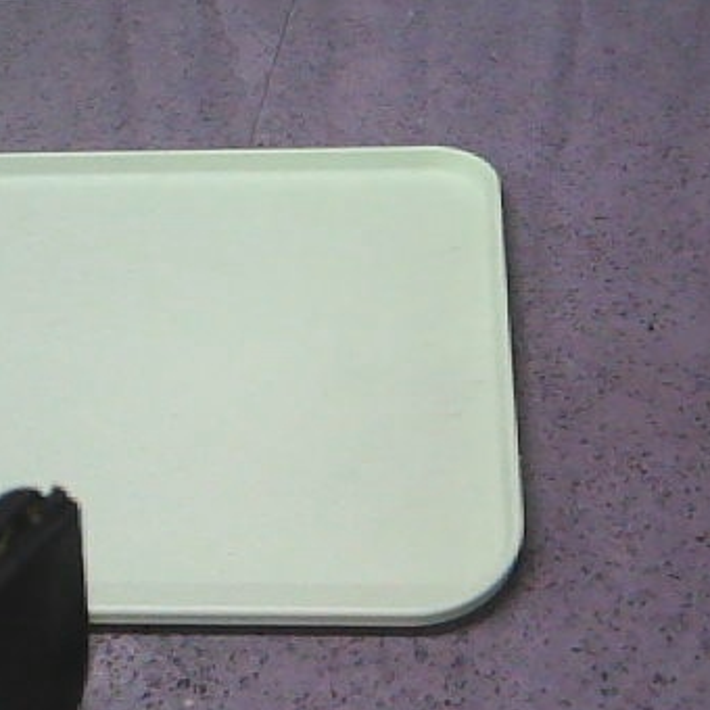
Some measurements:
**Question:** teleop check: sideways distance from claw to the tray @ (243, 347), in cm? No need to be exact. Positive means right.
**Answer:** -6

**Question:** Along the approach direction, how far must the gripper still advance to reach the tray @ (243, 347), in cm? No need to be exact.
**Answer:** 27

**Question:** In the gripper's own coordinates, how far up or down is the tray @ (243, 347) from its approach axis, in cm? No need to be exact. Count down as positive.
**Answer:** 10

